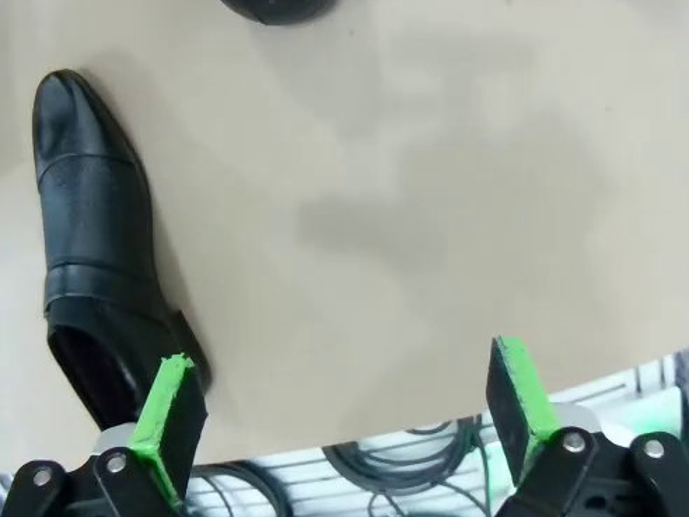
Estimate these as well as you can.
Along the camera's viewing axis, the cap-toe shoe at column 98, row 245 is 29.3 cm out.
The camera's distance to the spot at column 266, row 80 comes out to 30.5 cm.
From the look of it, the spot at column 483, row 70 is 28.1 cm from the camera.
Comparing the spot at column 228, row 437 with the spot at column 437, row 152, the object at greater depth is the spot at column 228, row 437.
